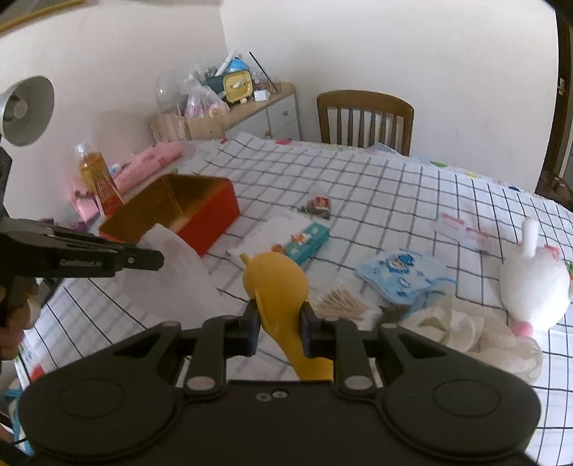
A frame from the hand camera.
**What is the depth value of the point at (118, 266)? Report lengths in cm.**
The depth is 15.8 centimeters.

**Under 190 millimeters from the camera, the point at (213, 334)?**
Yes.

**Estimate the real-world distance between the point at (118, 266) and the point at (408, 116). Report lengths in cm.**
104.7 centimeters

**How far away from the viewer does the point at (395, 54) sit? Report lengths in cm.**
The depth is 82.8 centimeters.

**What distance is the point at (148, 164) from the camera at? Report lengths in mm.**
The point at (148, 164) sits about 651 millimeters away.

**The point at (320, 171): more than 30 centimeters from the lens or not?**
Yes.

